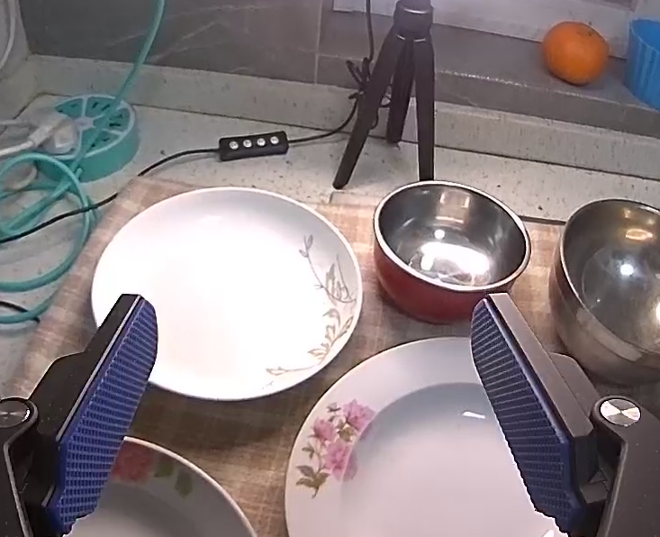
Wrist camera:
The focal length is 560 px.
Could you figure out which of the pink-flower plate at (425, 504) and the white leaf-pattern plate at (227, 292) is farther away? The white leaf-pattern plate is the farther one.
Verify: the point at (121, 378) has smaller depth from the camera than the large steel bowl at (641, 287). Yes.
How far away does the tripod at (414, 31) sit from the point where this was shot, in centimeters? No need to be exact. Approximately 41 cm.
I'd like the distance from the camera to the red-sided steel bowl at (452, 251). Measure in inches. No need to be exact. About 16 in.
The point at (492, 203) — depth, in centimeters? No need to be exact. Looks like 40 cm.
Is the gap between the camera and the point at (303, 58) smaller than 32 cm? No.
